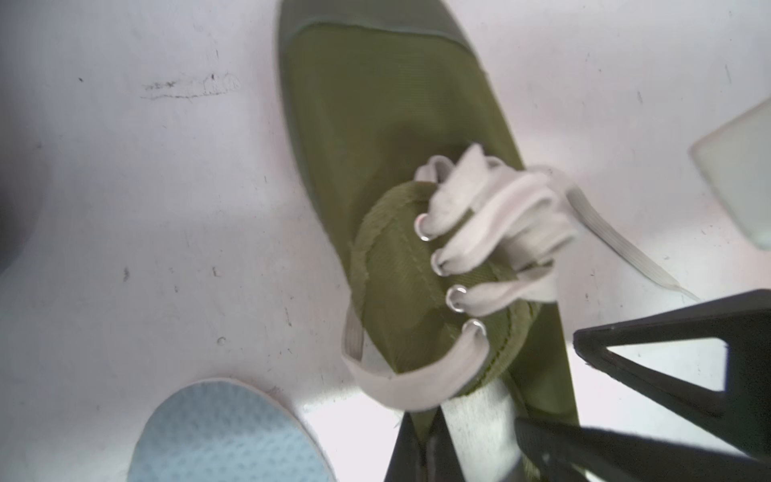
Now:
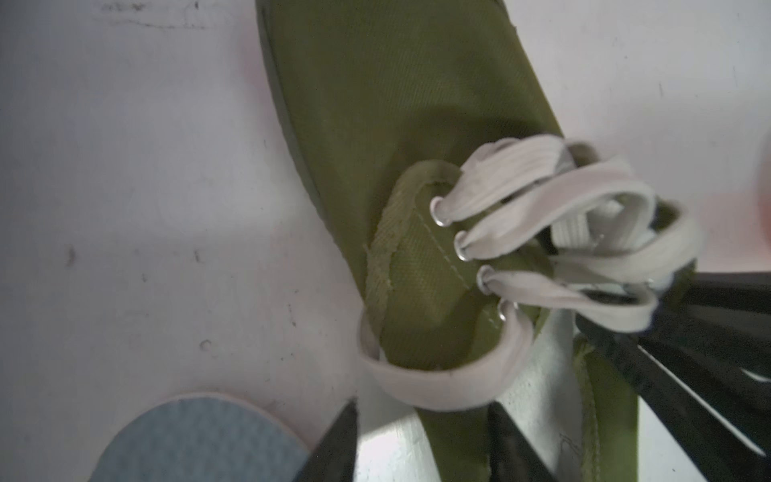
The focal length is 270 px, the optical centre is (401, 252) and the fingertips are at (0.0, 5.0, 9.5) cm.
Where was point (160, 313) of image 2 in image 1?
[187, 316]
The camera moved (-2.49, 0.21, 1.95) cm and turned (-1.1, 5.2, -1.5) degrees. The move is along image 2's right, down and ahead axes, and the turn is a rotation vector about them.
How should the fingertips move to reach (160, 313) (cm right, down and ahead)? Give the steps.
Same point in image 1: (187, 316)
Lens distortion: small
Corrected for the turn = (187, 316) rotated by (1.1, -5.2, 1.5) degrees = (143, 309)
Parallax in x = 143 - 160 = -17 px
Pixels from centre = 143 - 401 = -258 px
Depth = (focal length * move right - pixels from centre * move ahead) / parallax = (270 * (-2.49) - (-258) * 1.95) / (-17) = (-672.3 - (-503.1)) / (-17) = -169.2 / (-17) = 10.0 cm
Right of the camera = (x - centre x) * depth / focal length = (160 - 401) * 10.0 / 270 = -8.9 cm
Down from the camera = (y - centre y) * depth / focal length = (313 - 252) * 10.0 / 270 = 2.3 cm
From the fingertips = (right, down, depth) - fingertips = (-8.9, 2.3, 10.0) - (0.0, 5.0, 9.5) = (-8.9, -2.7, 0.5) cm
Would the fingertips close on that exact spot? no
